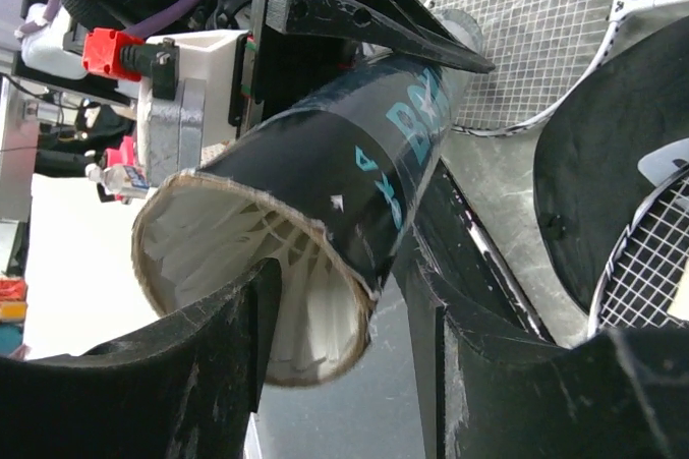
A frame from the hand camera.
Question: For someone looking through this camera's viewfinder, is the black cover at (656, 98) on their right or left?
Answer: right

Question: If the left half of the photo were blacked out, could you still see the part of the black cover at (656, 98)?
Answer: yes

